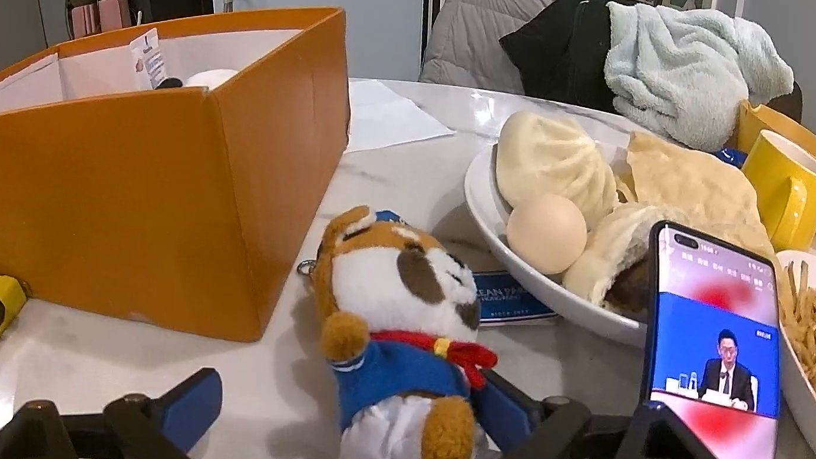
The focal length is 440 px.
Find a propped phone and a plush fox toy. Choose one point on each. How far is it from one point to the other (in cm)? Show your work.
Propped phone: pixel (715, 344), depth ≈ 12.2 cm
Plush fox toy: pixel (403, 321), depth ≈ 14.0 cm
Offset in the image plane ≈ 12.1 cm
Depth offset = 14.0 − 12.2 = 1.8 cm
Straight-line distance = √(offset in the image plane² + depth offset²) = √(12.1² + 1.8²) = 12.2 cm
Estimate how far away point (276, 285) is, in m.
0.21
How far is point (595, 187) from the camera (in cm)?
21.0
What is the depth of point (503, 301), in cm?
21.0
